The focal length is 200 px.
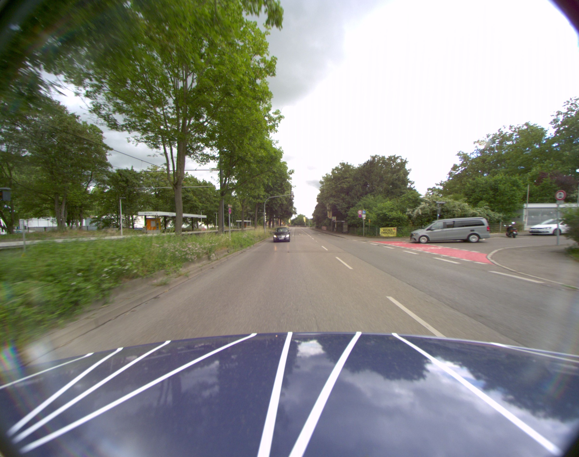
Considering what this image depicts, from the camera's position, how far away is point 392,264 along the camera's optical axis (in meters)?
9.33

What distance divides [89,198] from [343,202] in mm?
34942

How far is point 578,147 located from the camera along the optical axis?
1127 inches

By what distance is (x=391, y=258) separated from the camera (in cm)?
1092

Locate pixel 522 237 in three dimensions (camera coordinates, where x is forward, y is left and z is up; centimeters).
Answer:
(1834, -2092, -62)

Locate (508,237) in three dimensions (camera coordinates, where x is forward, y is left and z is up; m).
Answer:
(18.18, -19.52, -0.59)

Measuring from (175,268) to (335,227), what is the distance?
4471 centimetres

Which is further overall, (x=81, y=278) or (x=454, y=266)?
(x=454, y=266)

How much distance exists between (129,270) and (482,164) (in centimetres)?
6482

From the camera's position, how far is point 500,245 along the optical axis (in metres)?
14.8

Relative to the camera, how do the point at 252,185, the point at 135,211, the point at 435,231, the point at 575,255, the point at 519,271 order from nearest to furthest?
the point at 519,271
the point at 575,255
the point at 435,231
the point at 252,185
the point at 135,211

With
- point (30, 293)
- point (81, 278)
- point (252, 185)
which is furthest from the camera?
point (252, 185)

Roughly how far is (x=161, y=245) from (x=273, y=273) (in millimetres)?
3970

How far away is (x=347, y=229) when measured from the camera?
130ft

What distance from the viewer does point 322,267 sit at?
28.4ft

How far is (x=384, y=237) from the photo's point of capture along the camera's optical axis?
23.6 meters

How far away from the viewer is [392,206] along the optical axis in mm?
24601

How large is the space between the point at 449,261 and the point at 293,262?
777cm

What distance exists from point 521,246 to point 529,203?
17025 mm

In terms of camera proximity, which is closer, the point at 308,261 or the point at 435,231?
the point at 308,261

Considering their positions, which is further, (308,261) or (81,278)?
(308,261)

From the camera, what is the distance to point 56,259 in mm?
4459

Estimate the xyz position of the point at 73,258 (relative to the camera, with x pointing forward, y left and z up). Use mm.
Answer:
(4142, 4433, -564)
